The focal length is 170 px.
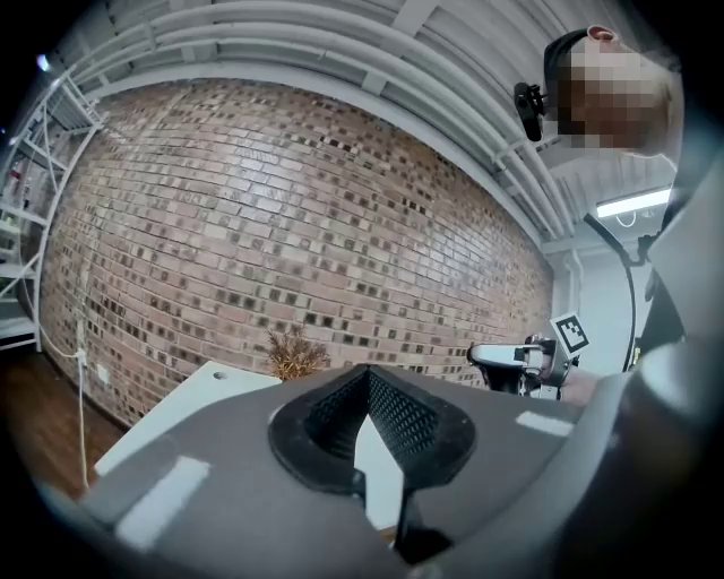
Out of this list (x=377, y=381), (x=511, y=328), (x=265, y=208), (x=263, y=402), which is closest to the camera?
(x=263, y=402)

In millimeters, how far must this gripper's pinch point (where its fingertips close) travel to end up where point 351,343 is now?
685

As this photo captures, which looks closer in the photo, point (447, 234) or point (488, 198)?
point (447, 234)

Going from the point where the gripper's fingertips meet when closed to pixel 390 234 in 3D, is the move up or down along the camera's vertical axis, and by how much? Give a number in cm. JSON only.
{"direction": "up", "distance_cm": 31.9}

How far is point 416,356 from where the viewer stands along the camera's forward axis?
0.88m

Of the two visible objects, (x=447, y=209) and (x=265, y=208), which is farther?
(x=447, y=209)

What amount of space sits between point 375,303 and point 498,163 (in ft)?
5.14

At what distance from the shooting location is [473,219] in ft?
3.66

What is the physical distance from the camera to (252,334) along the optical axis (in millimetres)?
613

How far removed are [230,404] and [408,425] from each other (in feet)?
0.27

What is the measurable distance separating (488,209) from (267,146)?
1657 mm

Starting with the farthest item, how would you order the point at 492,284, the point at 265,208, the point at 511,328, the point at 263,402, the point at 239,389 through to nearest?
the point at 511,328, the point at 492,284, the point at 265,208, the point at 239,389, the point at 263,402

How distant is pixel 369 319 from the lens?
793 mm

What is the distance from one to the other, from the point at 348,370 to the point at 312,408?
4.2 centimetres

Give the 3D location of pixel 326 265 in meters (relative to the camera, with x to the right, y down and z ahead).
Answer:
(-0.164, -0.092, 0.731)

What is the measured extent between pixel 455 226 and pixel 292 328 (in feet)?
3.73

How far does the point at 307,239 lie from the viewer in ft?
2.31

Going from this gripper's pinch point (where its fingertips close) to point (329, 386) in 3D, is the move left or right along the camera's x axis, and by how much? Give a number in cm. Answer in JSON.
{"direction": "left", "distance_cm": 2.5}

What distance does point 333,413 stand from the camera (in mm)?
71

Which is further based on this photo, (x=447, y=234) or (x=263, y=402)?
(x=447, y=234)

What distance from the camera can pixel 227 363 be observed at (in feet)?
1.85

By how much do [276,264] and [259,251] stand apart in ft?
0.29

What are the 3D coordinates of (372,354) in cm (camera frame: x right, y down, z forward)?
(4.3, 33.2, 79.3)

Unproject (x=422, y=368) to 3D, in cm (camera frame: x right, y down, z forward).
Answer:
(33.7, 47.2, 89.6)

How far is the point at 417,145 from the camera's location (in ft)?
3.18

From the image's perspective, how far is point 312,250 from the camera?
0.71 metres

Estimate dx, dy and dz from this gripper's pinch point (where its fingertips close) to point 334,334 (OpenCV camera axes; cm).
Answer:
(-13.9, 16.0, 62.3)
